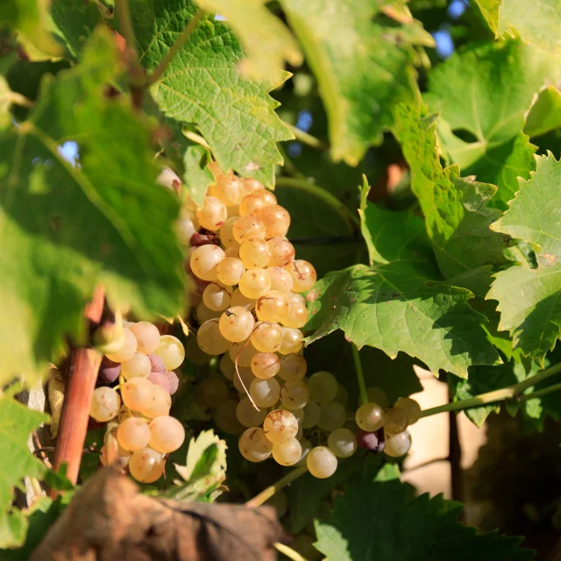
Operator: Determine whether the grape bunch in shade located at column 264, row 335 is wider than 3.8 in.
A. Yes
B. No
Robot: B
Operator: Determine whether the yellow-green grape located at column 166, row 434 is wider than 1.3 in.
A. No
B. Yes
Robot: A
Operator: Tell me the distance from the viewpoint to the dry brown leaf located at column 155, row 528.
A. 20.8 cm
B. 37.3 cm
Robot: B
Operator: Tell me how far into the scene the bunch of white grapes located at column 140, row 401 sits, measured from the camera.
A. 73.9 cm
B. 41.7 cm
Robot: B
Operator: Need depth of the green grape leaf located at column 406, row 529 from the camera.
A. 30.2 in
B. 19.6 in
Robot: B
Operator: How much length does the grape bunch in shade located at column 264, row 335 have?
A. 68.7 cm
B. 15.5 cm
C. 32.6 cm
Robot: B
